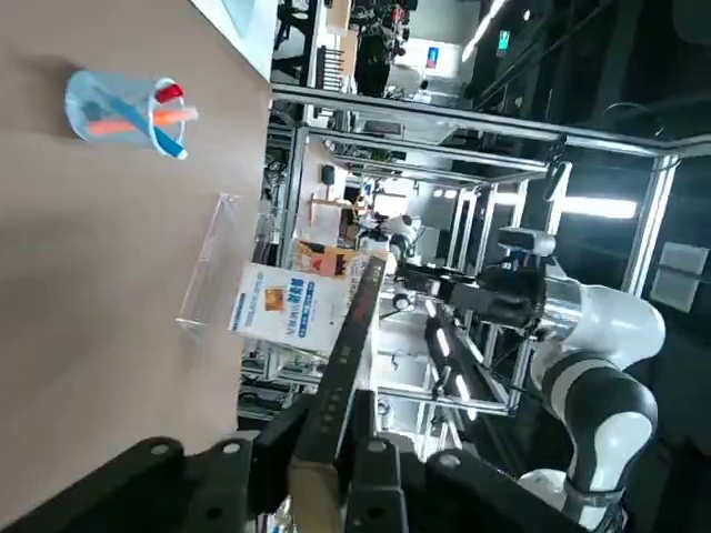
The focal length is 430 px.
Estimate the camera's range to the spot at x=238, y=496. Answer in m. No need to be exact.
about 0.08m
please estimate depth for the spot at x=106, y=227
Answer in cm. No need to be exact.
about 59cm
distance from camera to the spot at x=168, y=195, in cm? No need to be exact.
about 76cm
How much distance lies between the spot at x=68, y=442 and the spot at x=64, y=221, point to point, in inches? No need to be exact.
about 12in
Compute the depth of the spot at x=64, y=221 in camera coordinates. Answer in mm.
about 509mm
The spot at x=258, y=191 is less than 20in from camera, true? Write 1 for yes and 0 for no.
0
